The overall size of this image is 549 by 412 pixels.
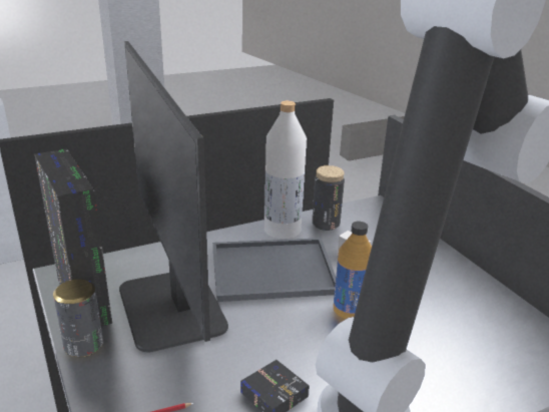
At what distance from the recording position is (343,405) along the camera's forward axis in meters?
0.859

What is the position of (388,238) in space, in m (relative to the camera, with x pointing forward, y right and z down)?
(0.745, 0.144, 0.041)

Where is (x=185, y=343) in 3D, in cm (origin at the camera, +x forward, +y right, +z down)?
(105.0, -15.7, 24.4)

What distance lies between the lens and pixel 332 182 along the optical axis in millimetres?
1362

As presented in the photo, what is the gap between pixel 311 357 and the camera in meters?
1.030

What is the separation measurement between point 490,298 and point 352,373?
0.517 meters

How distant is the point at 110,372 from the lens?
3.236ft

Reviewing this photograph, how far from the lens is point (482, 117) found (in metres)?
0.738

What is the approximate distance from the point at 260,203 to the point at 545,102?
1148 mm

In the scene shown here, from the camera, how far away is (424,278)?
30.03 inches

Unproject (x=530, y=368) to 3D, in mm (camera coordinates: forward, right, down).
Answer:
(1018, 449, 284)

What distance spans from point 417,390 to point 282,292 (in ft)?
1.284

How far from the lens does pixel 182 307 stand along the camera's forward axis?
1115mm

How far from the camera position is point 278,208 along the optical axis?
1347mm

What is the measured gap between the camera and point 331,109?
69.98 inches
